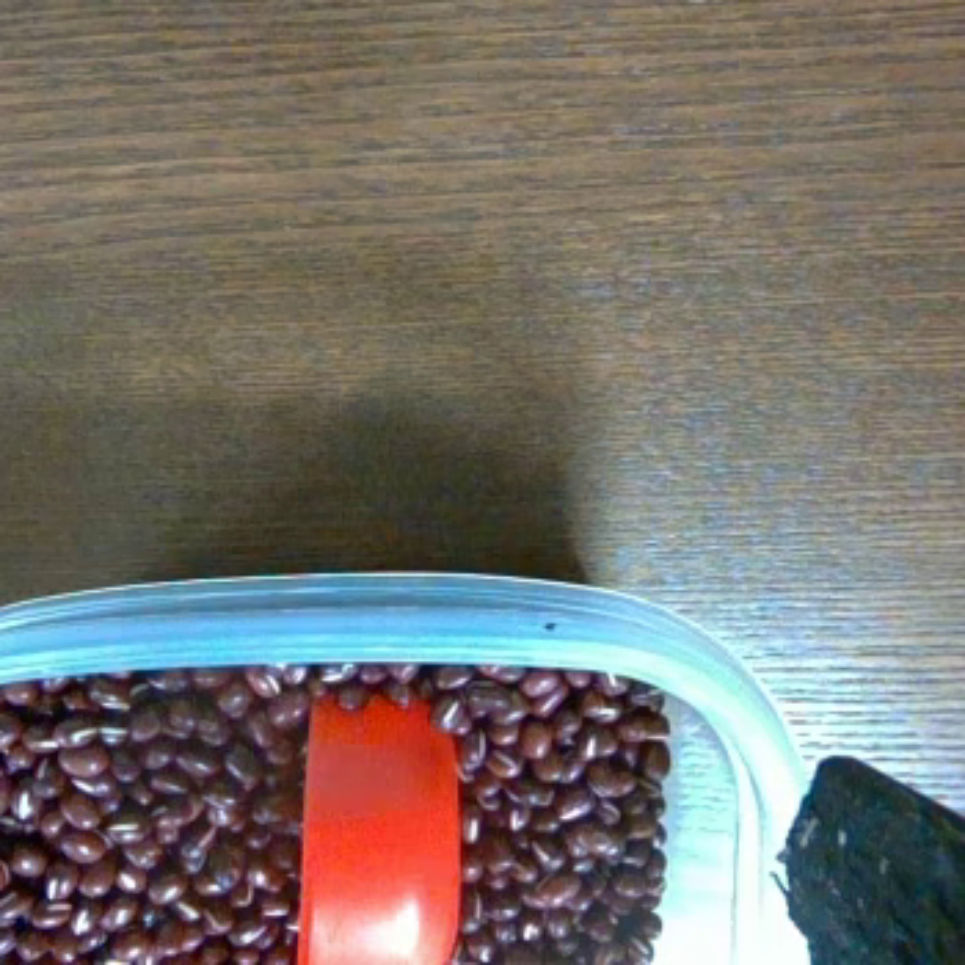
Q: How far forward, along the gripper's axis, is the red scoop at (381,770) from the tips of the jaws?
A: about 2.1 in
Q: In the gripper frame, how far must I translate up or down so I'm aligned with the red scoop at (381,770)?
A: down by 1.9 in
